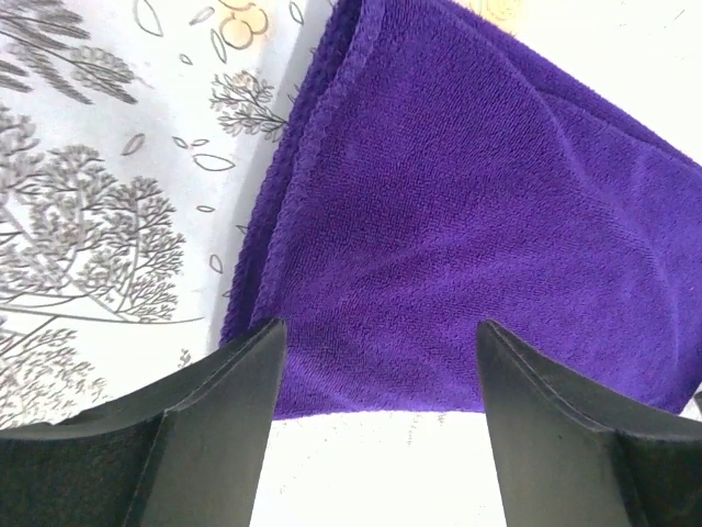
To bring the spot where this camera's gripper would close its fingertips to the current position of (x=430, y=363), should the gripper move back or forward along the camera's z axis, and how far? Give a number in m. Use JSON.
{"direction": "forward", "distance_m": 0.059}

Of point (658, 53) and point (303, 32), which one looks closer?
point (303, 32)

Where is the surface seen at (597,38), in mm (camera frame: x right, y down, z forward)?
(99, -90, 181)

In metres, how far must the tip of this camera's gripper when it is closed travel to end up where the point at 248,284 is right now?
0.045

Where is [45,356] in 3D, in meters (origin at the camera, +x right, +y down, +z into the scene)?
(-0.088, 0.027, 0.142)

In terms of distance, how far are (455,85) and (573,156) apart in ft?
0.229

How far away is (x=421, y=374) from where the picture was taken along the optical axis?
0.207m

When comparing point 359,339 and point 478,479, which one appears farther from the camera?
point 478,479

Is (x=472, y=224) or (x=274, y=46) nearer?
(x=274, y=46)

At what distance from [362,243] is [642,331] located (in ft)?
0.670

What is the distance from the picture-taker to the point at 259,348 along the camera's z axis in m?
0.123

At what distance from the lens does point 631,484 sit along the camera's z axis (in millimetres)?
54

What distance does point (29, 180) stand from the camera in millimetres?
124

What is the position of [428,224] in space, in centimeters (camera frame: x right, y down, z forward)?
(3.0, -1.5, 17.8)

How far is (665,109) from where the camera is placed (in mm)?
214

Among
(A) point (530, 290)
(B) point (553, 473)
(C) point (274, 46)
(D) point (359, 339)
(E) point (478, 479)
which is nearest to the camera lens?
(B) point (553, 473)

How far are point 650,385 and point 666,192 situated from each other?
14.2 cm

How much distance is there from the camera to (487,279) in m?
0.204

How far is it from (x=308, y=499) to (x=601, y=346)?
179mm

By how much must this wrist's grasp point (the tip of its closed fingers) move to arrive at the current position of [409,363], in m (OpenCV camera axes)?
(0.016, 0.022, 0.053)

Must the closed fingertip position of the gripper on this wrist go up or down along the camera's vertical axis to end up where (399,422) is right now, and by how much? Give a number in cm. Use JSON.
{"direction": "down", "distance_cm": 5.3}

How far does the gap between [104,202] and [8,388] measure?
0.202 ft

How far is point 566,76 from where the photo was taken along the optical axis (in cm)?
17.6

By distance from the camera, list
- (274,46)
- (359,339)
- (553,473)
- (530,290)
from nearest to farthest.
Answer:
1. (553,473)
2. (274,46)
3. (359,339)
4. (530,290)

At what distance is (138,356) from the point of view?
0.154m

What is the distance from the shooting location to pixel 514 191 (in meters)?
0.189

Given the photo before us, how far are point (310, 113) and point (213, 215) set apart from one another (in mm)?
43
